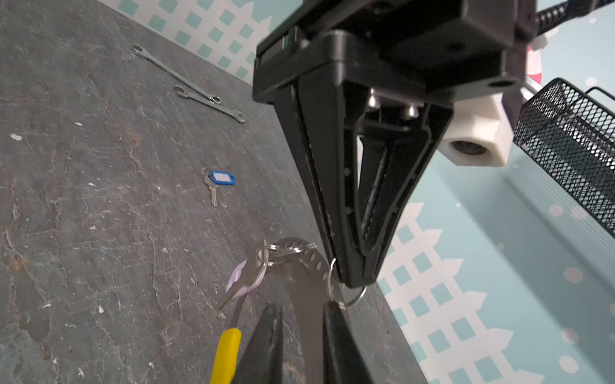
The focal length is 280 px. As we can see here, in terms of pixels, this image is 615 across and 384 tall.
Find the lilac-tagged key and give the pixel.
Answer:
(240, 285)

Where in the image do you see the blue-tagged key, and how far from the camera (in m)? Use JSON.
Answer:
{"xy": [218, 179], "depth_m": 0.419}

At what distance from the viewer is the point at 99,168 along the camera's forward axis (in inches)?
11.70

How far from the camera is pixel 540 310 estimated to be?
477mm

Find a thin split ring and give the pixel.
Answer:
[361, 295]

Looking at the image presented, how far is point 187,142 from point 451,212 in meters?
0.502

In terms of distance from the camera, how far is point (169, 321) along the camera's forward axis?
269 mm

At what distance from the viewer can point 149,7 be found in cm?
56.4

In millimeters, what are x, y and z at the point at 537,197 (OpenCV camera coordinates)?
(391, 6, 492)

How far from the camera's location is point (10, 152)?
9.65 inches

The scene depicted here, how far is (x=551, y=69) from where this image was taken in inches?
19.62

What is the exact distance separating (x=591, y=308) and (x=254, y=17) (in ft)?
2.707

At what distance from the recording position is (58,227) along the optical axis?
24.3cm

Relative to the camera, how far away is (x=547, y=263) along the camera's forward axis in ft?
1.565

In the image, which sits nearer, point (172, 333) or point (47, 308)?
point (47, 308)

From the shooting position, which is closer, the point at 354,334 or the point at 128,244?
the point at 128,244

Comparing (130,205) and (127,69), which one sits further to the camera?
(127,69)

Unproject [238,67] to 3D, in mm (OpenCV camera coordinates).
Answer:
(-194, -327, 758)

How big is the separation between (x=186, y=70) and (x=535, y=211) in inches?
26.71

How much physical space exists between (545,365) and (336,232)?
0.553 metres
